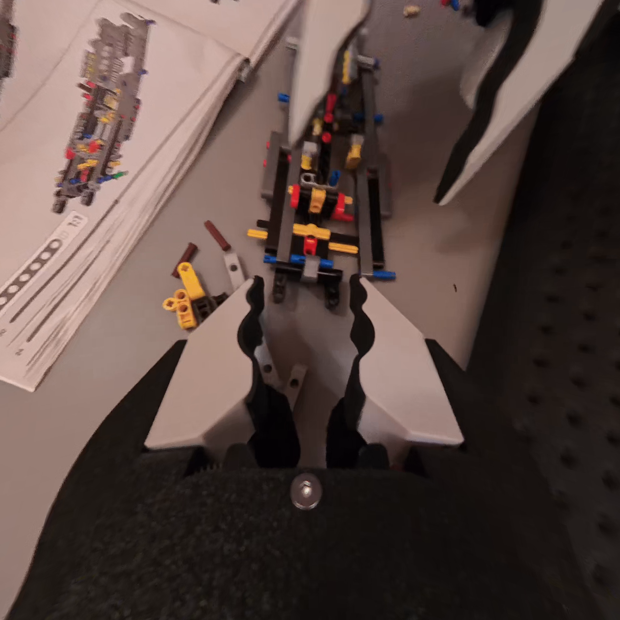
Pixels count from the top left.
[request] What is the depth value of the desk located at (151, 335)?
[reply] Relative to the camera, the desk located at (151, 335) sits at a depth of 15.1 centimeters.
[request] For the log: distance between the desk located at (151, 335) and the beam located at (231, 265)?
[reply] The distance from the desk located at (151, 335) to the beam located at (231, 265) is 6.2 centimeters.
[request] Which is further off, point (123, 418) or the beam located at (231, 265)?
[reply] Between point (123, 418) and the beam located at (231, 265), the one lying at greater depth is the beam located at (231, 265).
